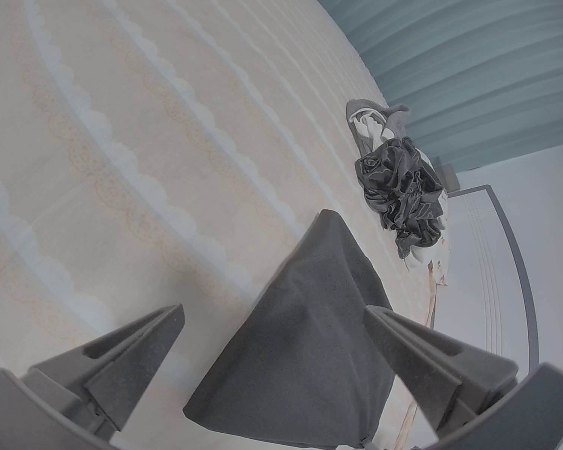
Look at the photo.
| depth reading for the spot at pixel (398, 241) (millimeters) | 437 |
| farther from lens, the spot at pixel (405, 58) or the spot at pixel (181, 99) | spot at pixel (405, 58) |
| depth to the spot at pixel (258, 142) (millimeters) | 180 |
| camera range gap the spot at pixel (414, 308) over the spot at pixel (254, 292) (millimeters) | 358 |
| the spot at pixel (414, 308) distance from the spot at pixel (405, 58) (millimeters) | 1434 |
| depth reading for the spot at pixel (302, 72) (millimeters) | 276 |
